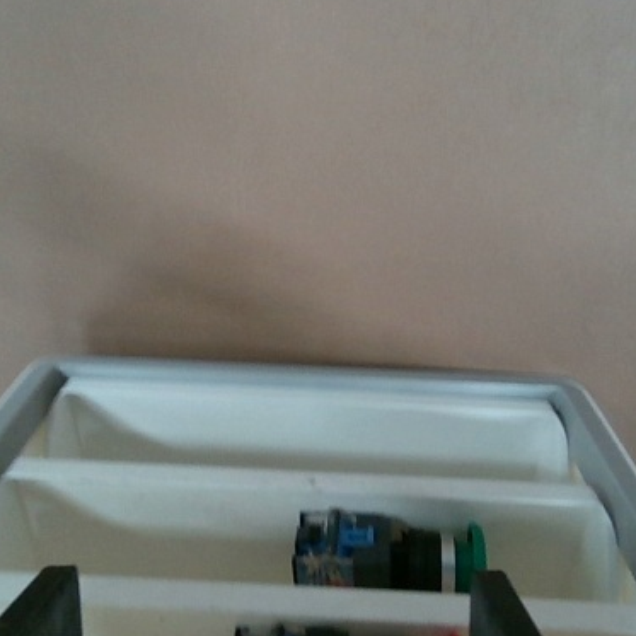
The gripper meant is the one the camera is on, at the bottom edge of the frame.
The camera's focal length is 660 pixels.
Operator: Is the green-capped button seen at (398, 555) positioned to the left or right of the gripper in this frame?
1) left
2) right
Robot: 2
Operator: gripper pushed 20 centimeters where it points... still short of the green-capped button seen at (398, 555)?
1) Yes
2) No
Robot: 2
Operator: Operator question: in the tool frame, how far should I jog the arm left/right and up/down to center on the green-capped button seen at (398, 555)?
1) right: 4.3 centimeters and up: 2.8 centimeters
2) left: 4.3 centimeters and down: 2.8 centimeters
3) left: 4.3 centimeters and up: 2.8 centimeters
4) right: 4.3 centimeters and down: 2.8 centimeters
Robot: 4
